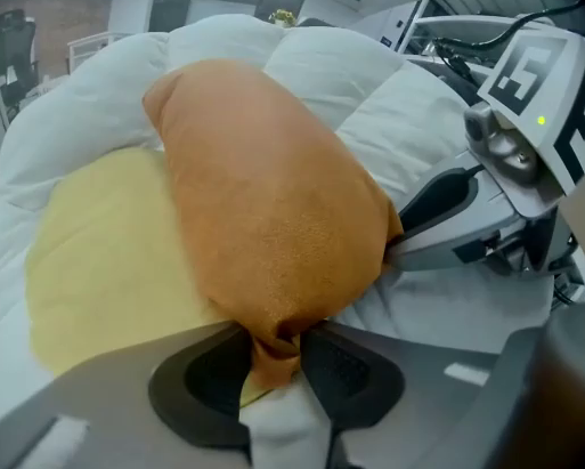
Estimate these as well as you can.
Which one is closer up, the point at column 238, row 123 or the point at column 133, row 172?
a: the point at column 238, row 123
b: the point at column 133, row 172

a: the point at column 238, row 123

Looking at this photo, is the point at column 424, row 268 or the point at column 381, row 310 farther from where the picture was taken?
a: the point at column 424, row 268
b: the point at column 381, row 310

b: the point at column 381, row 310

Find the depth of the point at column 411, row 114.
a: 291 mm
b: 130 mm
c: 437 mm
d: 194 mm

d: 194 mm

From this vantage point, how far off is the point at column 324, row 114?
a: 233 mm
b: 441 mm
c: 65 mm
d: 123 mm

a: 233 mm

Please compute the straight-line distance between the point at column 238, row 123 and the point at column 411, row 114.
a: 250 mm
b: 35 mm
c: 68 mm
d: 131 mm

a: 250 mm

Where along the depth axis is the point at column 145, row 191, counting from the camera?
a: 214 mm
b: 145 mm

b: 145 mm

